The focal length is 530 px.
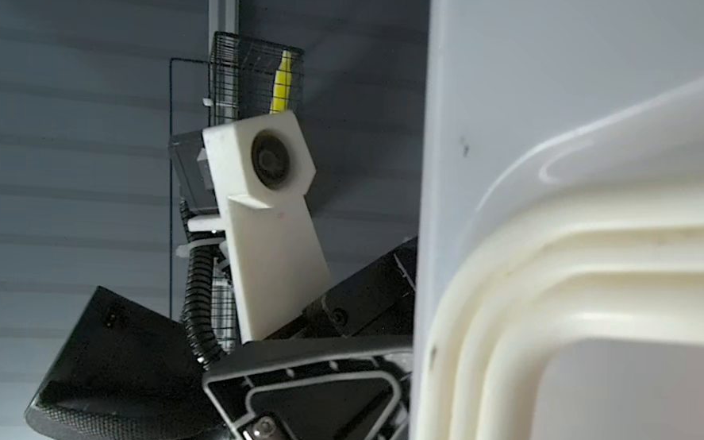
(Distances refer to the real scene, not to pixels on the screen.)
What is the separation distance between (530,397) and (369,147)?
694 millimetres

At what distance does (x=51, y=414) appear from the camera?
0.825ft

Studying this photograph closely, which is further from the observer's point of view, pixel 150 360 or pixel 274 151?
pixel 150 360

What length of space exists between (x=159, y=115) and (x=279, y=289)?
0.578m

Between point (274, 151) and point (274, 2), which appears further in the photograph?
point (274, 2)

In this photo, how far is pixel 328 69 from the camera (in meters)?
0.754

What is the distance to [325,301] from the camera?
0.733 ft

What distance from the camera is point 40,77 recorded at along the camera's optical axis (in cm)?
75.2

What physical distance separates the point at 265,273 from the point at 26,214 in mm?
637

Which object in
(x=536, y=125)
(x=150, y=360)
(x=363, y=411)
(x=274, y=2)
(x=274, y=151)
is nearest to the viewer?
(x=536, y=125)

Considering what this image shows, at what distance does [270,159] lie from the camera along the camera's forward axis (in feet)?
0.744

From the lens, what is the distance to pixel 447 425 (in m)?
0.076

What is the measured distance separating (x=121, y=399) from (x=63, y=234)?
568mm

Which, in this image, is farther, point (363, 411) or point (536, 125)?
point (363, 411)

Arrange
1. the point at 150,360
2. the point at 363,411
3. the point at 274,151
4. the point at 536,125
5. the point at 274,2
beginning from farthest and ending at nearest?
1. the point at 274,2
2. the point at 150,360
3. the point at 274,151
4. the point at 363,411
5. the point at 536,125

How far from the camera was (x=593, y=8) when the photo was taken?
69 millimetres

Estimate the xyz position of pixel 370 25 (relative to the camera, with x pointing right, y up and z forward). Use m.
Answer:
(0.032, 0.234, 0.754)

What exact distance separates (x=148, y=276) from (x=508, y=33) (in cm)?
74.6

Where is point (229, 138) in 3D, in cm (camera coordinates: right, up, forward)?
(-4.2, 2.6, 21.7)

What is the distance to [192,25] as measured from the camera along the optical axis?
29.55 inches

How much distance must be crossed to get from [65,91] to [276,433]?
0.682 m

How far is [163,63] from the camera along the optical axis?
0.752 meters

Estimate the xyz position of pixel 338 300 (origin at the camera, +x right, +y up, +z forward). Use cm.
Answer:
(-0.4, -3.2, 22.7)
